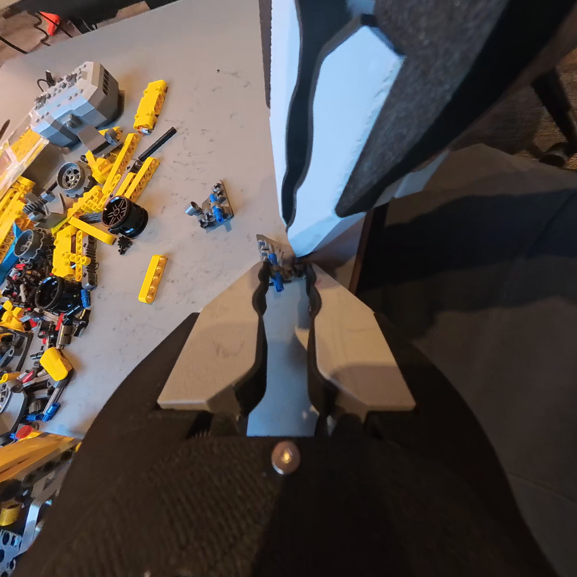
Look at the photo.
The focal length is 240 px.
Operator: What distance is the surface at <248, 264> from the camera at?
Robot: about 17.2 centimeters
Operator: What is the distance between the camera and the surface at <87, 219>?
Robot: about 24.3 centimeters
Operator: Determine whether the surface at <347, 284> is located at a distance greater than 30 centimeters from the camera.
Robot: no
